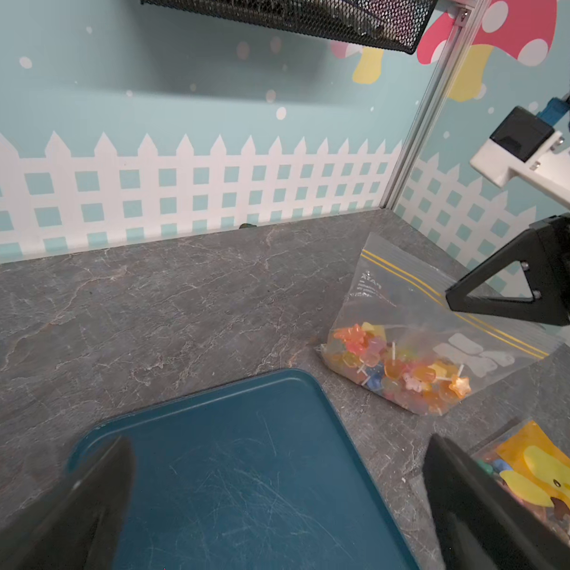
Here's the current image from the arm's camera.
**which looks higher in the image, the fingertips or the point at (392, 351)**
the point at (392, 351)

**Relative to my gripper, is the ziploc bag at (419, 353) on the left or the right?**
right

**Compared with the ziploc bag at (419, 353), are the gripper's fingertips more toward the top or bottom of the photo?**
bottom

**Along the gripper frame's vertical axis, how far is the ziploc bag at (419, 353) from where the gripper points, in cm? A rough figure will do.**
down: 13

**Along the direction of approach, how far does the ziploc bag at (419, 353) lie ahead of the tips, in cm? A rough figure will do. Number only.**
20

